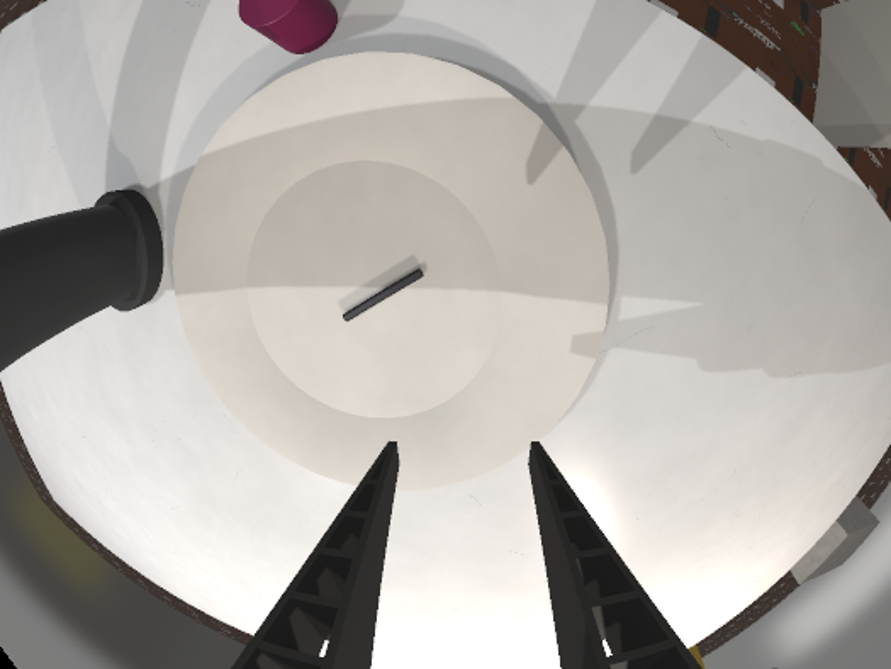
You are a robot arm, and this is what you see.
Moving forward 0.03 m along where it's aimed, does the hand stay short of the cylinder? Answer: Yes.
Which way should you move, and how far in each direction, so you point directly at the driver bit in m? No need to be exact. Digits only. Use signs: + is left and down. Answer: +0.04, -0.03
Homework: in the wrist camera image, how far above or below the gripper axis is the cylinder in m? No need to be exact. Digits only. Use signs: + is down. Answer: -0.17
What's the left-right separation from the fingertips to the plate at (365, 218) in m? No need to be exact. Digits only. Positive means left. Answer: +0.05
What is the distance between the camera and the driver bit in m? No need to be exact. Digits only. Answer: 0.19
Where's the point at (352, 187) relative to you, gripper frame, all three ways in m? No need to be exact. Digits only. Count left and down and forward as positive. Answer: +0.06, -0.08, +0.10
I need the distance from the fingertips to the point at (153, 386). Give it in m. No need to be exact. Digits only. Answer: 0.29
